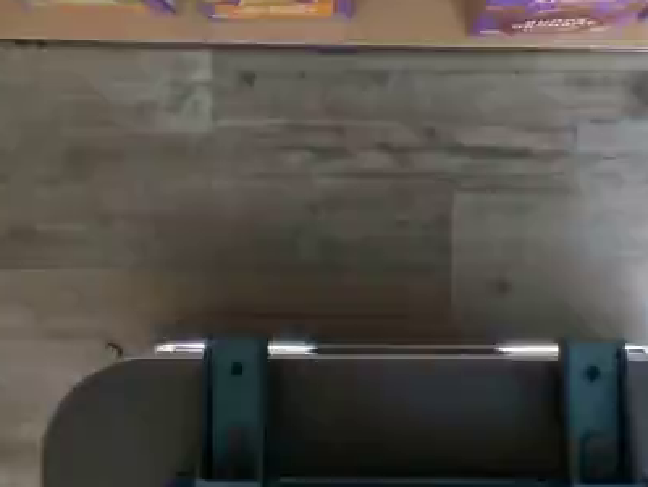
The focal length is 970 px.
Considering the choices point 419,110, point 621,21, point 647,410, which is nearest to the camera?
point 647,410

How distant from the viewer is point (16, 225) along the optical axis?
3.363ft

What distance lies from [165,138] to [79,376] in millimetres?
262

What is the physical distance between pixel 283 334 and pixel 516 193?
280 mm

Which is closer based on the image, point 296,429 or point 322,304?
point 296,429

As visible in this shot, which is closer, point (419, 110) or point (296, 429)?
point (296, 429)

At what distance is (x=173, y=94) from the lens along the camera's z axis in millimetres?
1010

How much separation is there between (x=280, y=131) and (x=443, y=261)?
21.5 cm

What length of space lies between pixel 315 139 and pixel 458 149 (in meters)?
0.147

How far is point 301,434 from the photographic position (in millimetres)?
681

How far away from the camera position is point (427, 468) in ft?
2.225

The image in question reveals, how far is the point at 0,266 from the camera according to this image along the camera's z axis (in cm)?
102.7

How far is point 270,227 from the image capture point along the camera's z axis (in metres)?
1.009

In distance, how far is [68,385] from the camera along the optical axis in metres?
1.026

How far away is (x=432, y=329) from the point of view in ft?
3.288

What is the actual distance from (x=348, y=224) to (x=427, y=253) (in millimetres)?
87

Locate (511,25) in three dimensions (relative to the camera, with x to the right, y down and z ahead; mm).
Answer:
(169, -197, 871)

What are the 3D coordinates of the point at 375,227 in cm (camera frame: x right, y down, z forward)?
(5.3, -1.7, 100.2)

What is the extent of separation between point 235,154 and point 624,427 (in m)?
0.511

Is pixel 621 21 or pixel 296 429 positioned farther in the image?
pixel 621 21

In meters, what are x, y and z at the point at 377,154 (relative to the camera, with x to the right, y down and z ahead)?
(0.055, -0.092, 0.999)

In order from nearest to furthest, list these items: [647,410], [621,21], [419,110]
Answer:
[647,410], [621,21], [419,110]

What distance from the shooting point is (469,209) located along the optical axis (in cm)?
99.6
